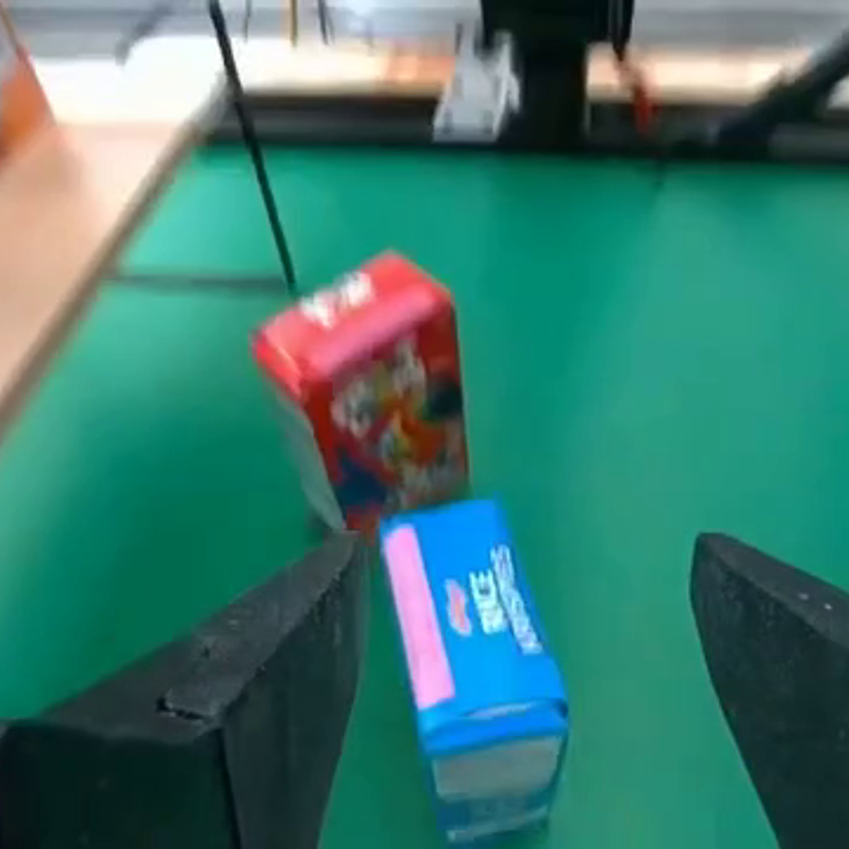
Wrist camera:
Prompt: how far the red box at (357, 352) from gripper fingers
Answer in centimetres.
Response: 18.6 centimeters

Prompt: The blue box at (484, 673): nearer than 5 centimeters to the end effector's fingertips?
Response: no

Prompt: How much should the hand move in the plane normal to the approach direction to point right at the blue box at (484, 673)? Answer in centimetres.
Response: left 0.4 centimeters and down 7.3 centimeters

